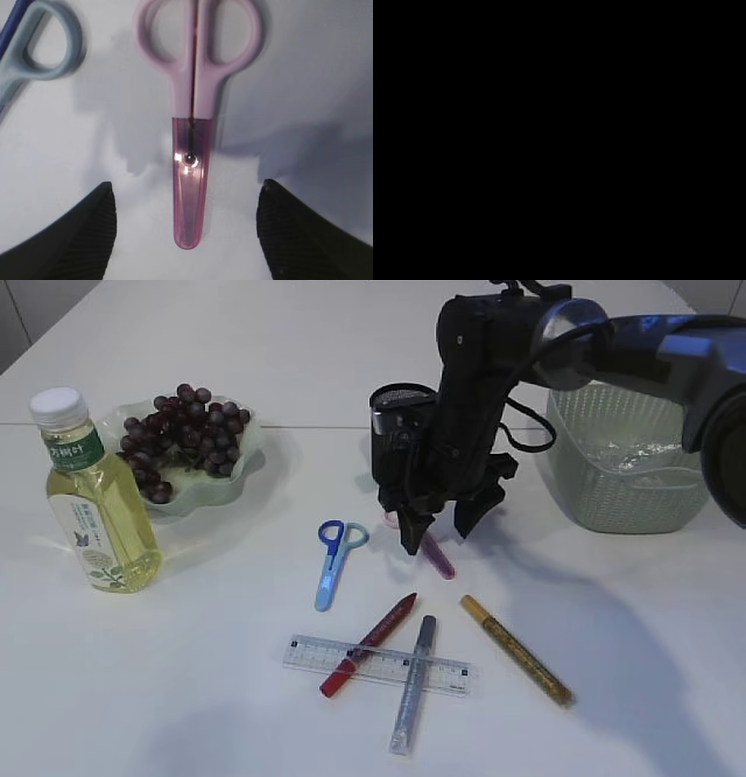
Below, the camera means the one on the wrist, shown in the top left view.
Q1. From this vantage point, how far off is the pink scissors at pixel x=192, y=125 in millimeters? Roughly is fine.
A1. ~130 mm

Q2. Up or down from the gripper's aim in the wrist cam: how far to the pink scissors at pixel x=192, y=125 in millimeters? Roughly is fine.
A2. Up 21 mm

